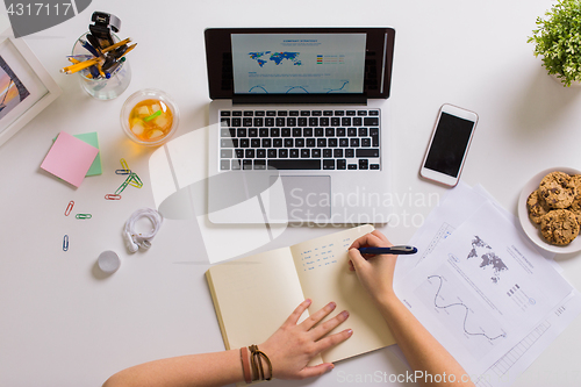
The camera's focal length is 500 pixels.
Q1. Checking: how far is the open notebook from my camera right now?
A1. 854 mm

Q2. distance from camera to the pencil holder cup?
A2. 870 mm

Q3. Along the viewing direction, how far away is the blue pen at (388, 250)?
A3. 785 mm

Q4. Where along the depth axis is the white smartphone, counting from the camera?
A4. 876 mm

Q5. Say whether the laptop keyboard is located less than 2000 mm from the camera that shot this. (Y/N)
A5. Y

Q6. Find the distance between the laptop and the camera.
A6. 870 mm

Q7. I need the actual distance from the laptop at (300, 123) to the pencil holder cup at (105, 83), not the on-screen one.
A7. 345 mm

Q8. what is distance between the laptop keyboard at (300, 140) and the open notebook at (292, 284)
A8. 247 mm

